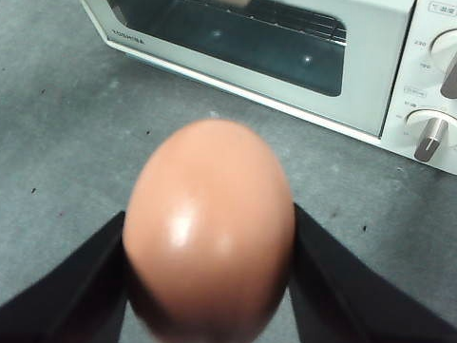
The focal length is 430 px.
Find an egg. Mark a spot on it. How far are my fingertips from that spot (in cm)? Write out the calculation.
Where the fingertips would meet: at (209, 221), depth: about 12.3 cm
Egg: at (210, 228), depth: about 8.8 cm
Ahead = object depth - fingertip depth = 8.8 - 12.3 = -3.5 cm
Right of the fingertips: about 0.0 cm
Down from the fingertips: about -0.7 cm
Straight-line distance = sqrt(ahead^2 + right^2 + down^2) = sqrt((-3.5)^2 + 0.0^2 + (-0.7)^2) = 3.6 cm
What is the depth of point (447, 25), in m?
0.220
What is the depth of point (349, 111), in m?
0.332
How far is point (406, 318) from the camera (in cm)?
6.9
